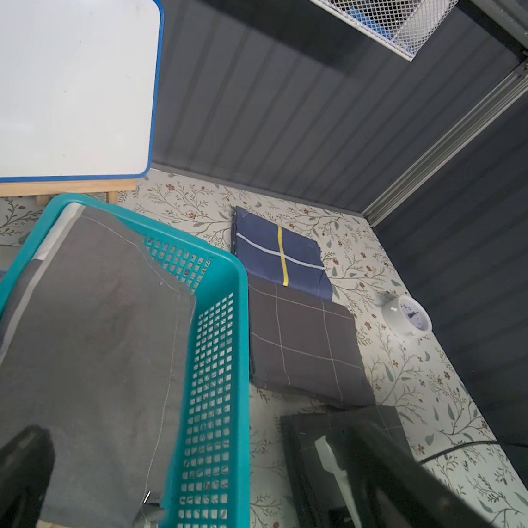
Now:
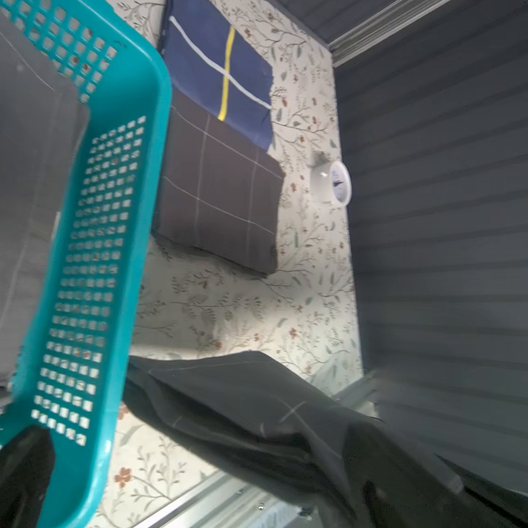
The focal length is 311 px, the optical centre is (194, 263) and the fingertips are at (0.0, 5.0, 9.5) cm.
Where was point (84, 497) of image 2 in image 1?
out of view
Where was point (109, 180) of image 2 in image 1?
[214, 338]
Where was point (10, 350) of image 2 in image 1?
[161, 470]
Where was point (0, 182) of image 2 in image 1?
[155, 346]
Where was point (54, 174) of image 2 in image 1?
[180, 339]
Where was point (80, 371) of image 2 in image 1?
[212, 501]
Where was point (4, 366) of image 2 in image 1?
[157, 487]
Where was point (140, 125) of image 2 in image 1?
[230, 298]
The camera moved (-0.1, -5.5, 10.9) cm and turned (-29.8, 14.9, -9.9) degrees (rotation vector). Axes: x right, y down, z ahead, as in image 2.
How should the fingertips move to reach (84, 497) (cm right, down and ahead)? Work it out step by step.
In image 1: out of view, so can't triangulate
Depth by eye ≈ 19.6 cm
Right of the camera ≈ -7.0 cm
Down from the camera ≈ 13.9 cm
From the fingertips = (right, down, depth) - fingertips = (-7.0, 13.9, 19.6) - (0.0, 5.0, 9.5) = (-7.0, 8.9, 10.1) cm
Between the fingers? no
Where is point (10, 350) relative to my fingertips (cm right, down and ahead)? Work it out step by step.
In image 1: (161, 470)
Lens distortion: small, but non-square pixels can throw off triangulation
Depth by eye ≈ 22.9 cm
Right of the camera ≈ -13.6 cm
Down from the camera ≈ 6.0 cm
From the fingertips = (right, down, depth) - fingertips = (-13.6, 6.0, 22.9) - (0.0, 5.0, 9.5) = (-13.6, 1.0, 13.4) cm
Between the fingers? no
